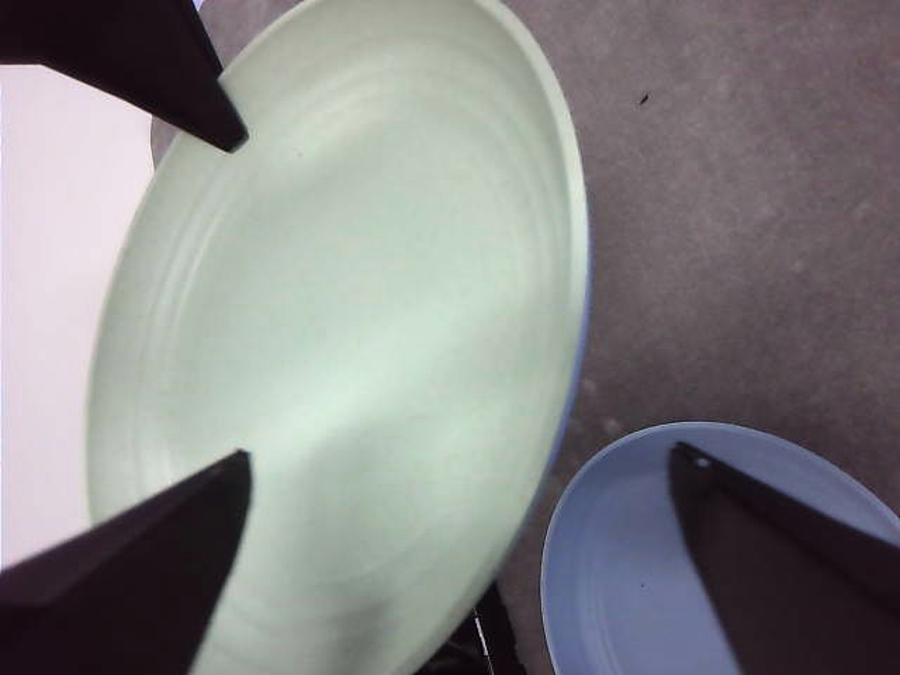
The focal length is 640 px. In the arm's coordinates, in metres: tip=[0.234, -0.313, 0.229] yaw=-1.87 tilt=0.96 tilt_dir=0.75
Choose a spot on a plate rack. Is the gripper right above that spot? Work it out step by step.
Plate rack: at (471, 651)
Spot straight below the gripper: (485, 464)
Offset right in the image ≈ -0.214 m
Offset up in the image ≈ -0.152 m
Image right, in the arm's axes = (cos(yaw), sin(yaw)) = (cos(-1.87), sin(-1.87)) = (-0.295, -0.956)
Image up, in the arm's axes = (-sin(yaw), cos(yaw)) = (0.956, -0.295)
Move = offset right · image right + offset up · image up = -0.214 · (-0.295, -0.956) + (-0.152) · (0.956, -0.295) = (-0.082, 0.249) m
Goal = tip + move = (0.234, -0.313) + (-0.082, 0.249) = (0.152, -0.064) m
Length of the move = √((-0.082)² + 0.249²) = 0.262 m
Lined up (within 0.02 m)? 0.262 ≥ 0.02, so no
